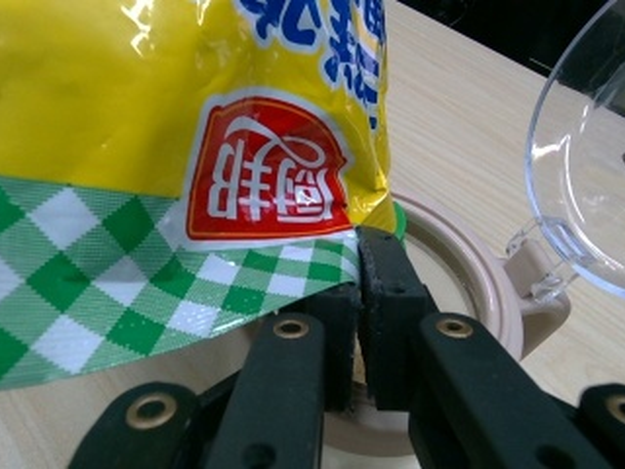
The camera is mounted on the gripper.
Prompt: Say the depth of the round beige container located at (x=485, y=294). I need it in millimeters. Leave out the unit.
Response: 117

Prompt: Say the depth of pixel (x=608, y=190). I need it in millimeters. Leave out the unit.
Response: 114

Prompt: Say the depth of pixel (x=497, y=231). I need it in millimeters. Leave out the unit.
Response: 278

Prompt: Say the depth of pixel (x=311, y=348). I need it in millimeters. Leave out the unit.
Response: 67

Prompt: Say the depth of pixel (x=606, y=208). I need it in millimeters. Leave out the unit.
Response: 113

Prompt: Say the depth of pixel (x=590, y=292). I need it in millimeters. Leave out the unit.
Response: 257

